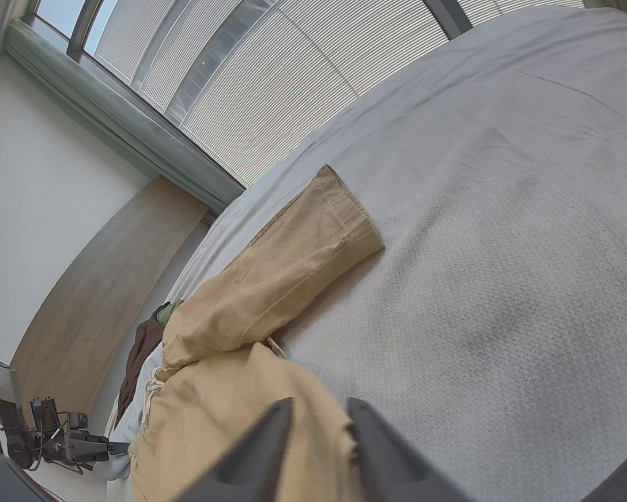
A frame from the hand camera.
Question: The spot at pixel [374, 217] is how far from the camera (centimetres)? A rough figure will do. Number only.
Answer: 20

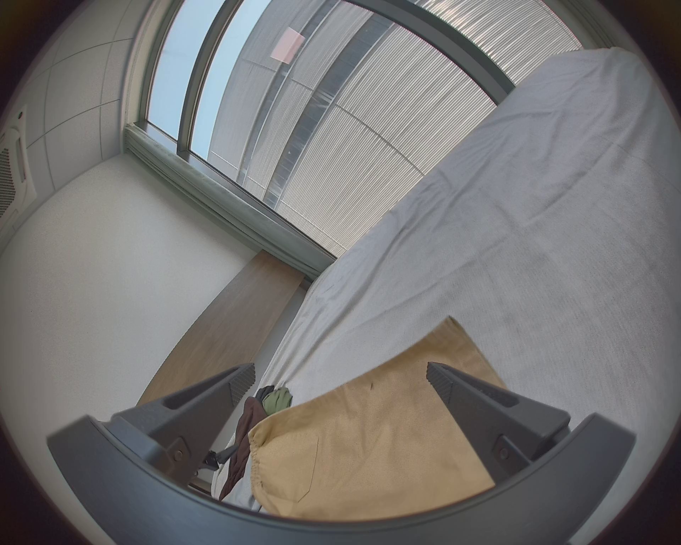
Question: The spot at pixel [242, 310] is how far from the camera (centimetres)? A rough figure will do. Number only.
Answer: 101

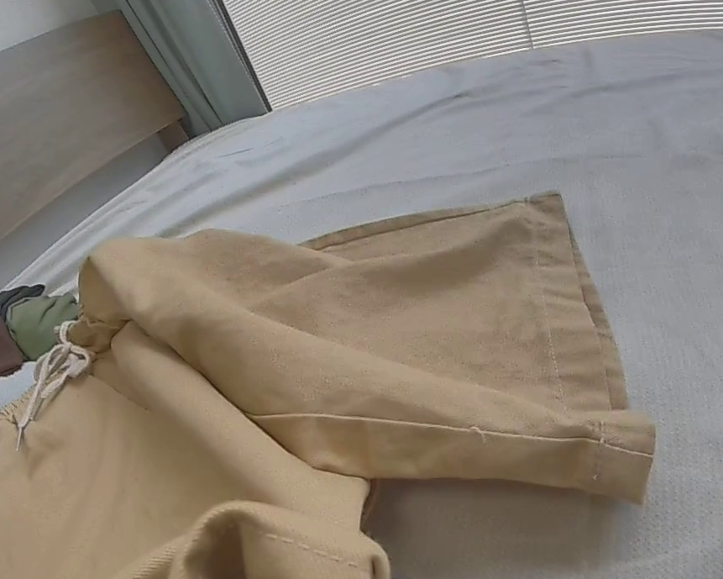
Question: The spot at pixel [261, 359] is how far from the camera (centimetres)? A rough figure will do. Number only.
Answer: 17

